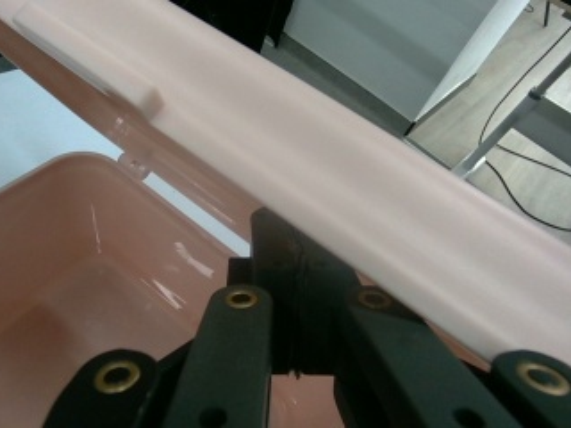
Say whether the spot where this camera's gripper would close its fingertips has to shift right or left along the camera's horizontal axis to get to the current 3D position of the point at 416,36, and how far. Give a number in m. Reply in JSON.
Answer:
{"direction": "right", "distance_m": 0.508}

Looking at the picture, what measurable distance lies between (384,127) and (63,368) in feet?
5.556

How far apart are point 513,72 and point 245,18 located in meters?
1.917

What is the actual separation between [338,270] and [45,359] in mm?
275

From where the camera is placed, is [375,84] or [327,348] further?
[375,84]

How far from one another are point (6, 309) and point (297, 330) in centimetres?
27.5

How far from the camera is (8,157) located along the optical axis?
353 millimetres

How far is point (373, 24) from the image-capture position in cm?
161.2

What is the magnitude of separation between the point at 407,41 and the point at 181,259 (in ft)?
5.260

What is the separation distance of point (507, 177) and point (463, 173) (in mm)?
312

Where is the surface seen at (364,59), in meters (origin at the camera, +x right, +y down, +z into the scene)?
(0.342, -0.673, 1.721)

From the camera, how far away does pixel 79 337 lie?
0.919 feet

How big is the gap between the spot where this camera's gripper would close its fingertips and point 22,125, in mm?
395

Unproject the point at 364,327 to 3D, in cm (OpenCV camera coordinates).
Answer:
(1.3, 1.9, 6.5)

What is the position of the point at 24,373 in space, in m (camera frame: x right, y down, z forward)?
(-0.183, 0.112, 0.255)

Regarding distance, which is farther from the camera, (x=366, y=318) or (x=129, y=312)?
(x=129, y=312)

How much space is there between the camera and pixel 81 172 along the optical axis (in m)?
0.232

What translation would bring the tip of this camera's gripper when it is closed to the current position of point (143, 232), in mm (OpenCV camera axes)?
(-98, 7, 150)

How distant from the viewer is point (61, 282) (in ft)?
0.972

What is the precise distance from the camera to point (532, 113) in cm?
148.8

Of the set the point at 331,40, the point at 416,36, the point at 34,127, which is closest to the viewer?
the point at 34,127

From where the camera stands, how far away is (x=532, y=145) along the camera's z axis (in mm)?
2083

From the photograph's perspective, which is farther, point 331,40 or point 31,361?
point 331,40

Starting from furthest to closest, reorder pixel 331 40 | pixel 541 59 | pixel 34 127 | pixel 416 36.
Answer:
1. pixel 541 59
2. pixel 331 40
3. pixel 416 36
4. pixel 34 127

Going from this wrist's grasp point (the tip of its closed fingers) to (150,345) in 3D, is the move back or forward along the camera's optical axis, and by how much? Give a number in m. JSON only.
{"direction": "forward", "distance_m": 0.180}

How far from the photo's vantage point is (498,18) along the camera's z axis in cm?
157.3

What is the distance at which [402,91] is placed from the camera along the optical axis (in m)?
1.718
